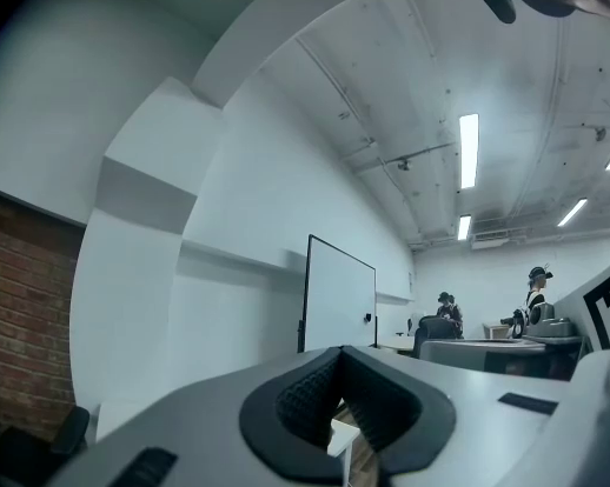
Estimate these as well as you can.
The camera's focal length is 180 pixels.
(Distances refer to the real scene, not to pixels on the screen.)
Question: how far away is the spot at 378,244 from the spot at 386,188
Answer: That's roughly 92 centimeters.

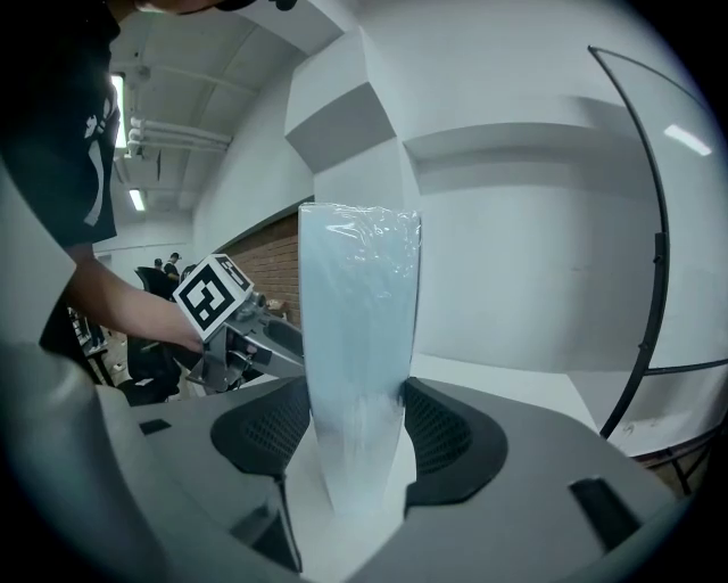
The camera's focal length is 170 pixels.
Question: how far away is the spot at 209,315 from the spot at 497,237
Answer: That's roughly 75 centimeters.

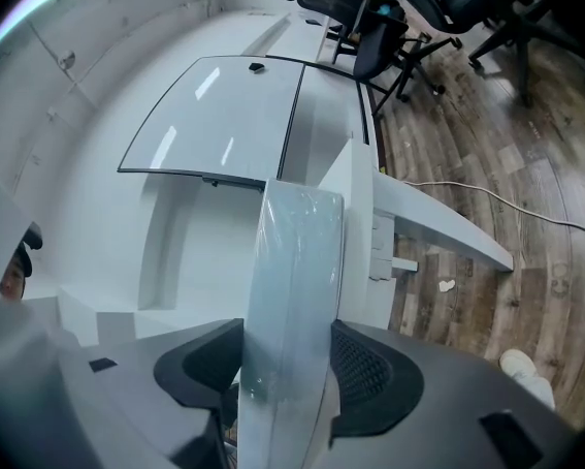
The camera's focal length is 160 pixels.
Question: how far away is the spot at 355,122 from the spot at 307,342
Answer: That's roughly 164 centimeters.

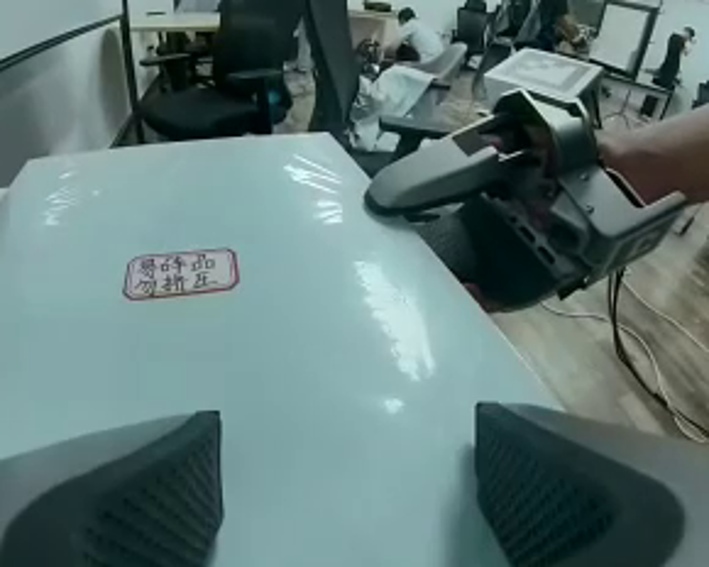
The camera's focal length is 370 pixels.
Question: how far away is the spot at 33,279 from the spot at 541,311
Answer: That's roughly 143 centimeters.

